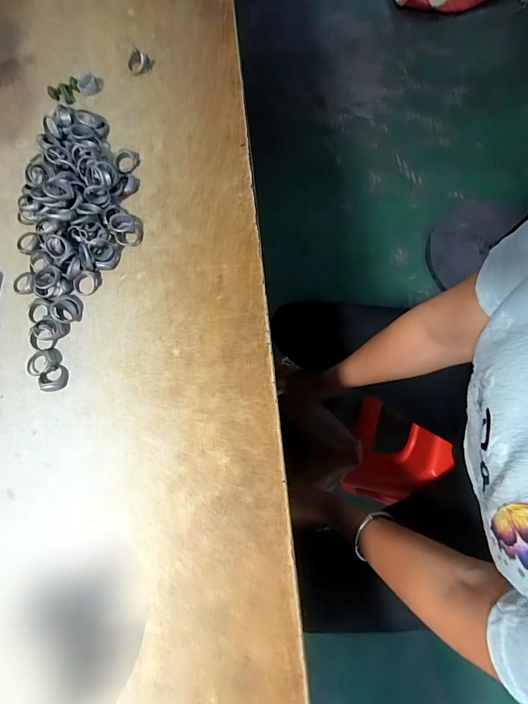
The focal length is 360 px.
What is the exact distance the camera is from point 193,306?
0.328m

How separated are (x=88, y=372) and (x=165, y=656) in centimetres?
22.5

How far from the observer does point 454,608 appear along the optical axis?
30.5cm

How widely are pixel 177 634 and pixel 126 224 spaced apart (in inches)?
13.66

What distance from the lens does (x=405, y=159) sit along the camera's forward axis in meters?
1.272

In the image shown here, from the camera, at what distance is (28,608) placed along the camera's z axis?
26.6cm

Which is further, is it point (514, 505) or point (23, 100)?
point (23, 100)

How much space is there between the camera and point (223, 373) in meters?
0.312

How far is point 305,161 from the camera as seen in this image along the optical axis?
4.690 ft

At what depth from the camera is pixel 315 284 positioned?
1197 mm

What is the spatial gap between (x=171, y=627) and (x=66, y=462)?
0.149m

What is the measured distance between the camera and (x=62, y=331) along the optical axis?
0.321m

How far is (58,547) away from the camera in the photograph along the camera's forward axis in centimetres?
27.8

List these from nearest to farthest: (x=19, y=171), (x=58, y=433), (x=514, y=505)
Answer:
(x=514, y=505), (x=58, y=433), (x=19, y=171)

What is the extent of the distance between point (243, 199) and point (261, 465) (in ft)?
0.835

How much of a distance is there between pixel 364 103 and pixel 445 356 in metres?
1.390

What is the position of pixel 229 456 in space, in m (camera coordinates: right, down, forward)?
(-0.029, 0.086, 0.295)

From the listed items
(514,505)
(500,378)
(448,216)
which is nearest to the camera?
(514,505)

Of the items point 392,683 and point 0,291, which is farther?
point 392,683

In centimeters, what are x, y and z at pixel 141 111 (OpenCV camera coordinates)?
(-13.4, -26.3, 39.1)

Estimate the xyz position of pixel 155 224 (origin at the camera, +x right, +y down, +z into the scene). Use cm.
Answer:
(-10.7, -12.5, 35.3)

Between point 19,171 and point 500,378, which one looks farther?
point 19,171

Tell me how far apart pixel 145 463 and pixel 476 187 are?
145.5 cm
